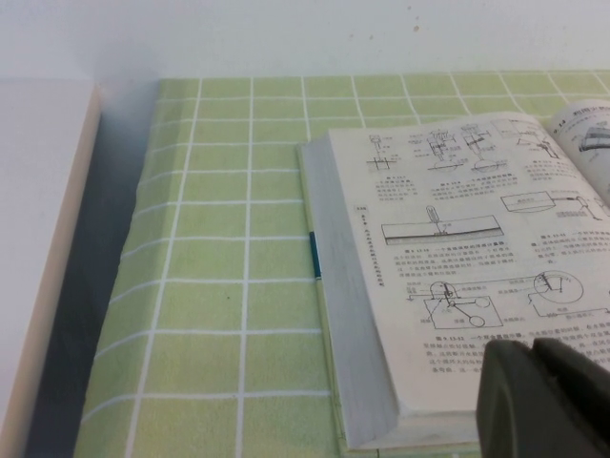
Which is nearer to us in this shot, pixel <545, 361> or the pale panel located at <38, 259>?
pixel <545, 361>
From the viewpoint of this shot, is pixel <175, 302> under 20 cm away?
no
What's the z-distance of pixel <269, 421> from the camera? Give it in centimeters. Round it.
approx. 28 cm
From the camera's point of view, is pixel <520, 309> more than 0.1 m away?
yes
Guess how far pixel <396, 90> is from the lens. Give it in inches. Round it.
approx. 21 in
